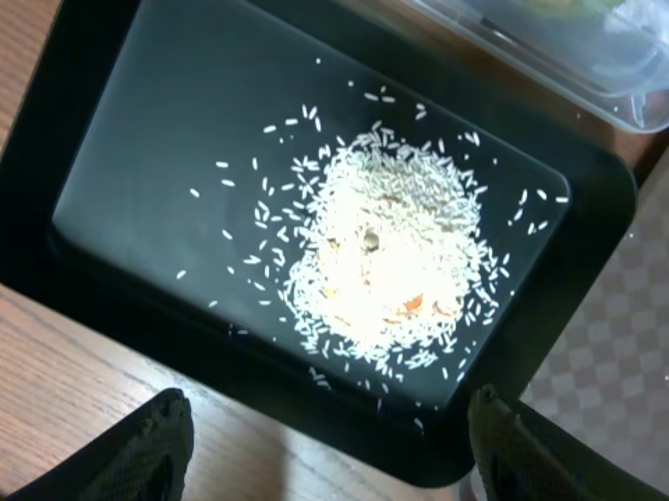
(1) Distance of the surface at 374,437 from the lens? Measure in centimeters. Reply in plain English.
Solution: Roughly 24.8 centimeters.
(2) Let me know whether the surface at 397,277 is farther from the camera than 10 centimeters. (yes/no)
Solution: yes
(3) how far between the surface at 374,437 and the surface at 367,299
Measure in centimeters. Reply in plain English.
Solution: ~7.6 centimeters
(4) Find the depth of the surface at 367,299. Measure in centimeters. Reply in plain English.
Solution: Maybe 25.0 centimeters.
(5) The surface at 489,251 from the surface at 397,277, distance? Measure in centimeters. Reply in plain English.
Solution: approx 5.2 centimeters
(6) From this vantage point, how far off is the surface at 485,178? Measure in centimeters. Reply in plain English.
Solution: I'd estimate 24.2 centimeters.
(7) Could you estimate how far the surface at 335,113 is from the camera? Measure in centimeters. Reply in plain English.
Solution: Depth: 23.7 centimeters.
